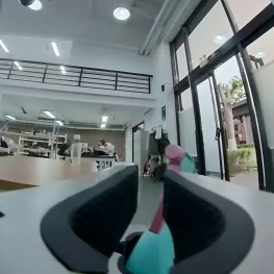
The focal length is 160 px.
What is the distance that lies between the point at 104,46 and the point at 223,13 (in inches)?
150.68

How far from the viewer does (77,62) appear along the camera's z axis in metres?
4.403

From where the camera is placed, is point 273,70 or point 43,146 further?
point 43,146

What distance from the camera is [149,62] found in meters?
4.848

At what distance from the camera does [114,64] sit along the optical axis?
15.142ft

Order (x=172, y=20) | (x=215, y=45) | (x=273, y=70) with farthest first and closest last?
(x=172, y=20)
(x=215, y=45)
(x=273, y=70)

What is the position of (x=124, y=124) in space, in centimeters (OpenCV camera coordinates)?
(-51.6, -49.9, 650.0)

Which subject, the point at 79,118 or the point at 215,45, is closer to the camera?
the point at 215,45

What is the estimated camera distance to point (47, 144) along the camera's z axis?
16.244 ft

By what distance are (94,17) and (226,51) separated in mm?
3921

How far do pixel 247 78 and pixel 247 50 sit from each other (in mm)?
475

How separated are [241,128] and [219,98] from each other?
0.754 m

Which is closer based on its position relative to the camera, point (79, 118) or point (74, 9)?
point (74, 9)

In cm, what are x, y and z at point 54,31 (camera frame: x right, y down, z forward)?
(-286.9, -329.1, 418.4)

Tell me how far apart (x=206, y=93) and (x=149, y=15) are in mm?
2904

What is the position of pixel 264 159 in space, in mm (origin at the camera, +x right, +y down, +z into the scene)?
(1746, 424, 1875)

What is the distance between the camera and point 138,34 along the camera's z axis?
439.6 cm

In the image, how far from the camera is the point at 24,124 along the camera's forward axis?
16.549 ft

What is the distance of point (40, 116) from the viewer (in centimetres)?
515.2

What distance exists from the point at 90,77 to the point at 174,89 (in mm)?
2554

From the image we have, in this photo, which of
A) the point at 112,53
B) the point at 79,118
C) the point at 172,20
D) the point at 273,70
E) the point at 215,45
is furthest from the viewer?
the point at 79,118

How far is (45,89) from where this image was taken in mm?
4100

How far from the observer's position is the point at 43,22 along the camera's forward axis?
3769 mm
